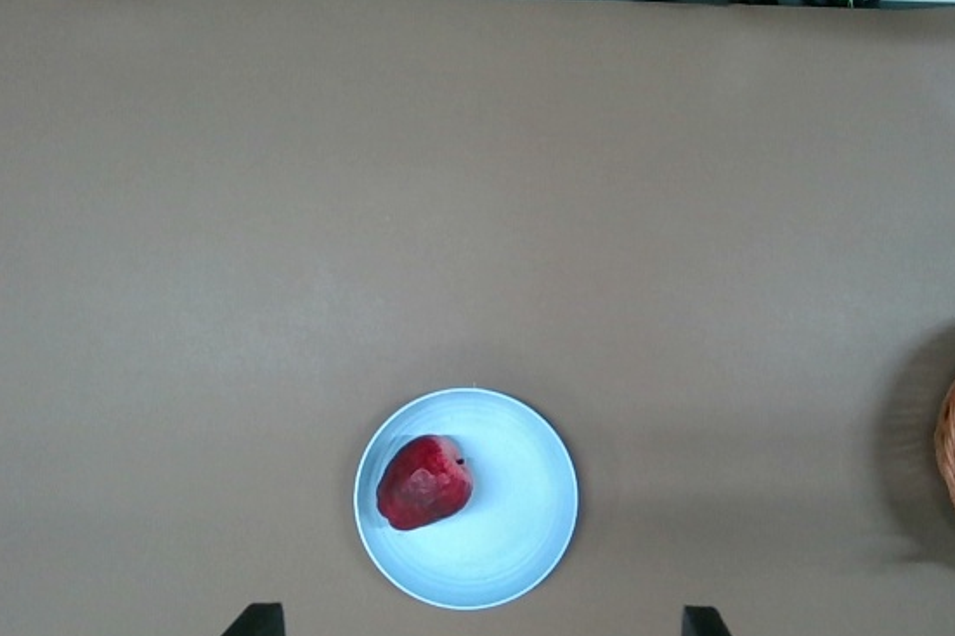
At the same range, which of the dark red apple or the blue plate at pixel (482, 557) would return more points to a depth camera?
The blue plate
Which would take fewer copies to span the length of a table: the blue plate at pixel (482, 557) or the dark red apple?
The blue plate
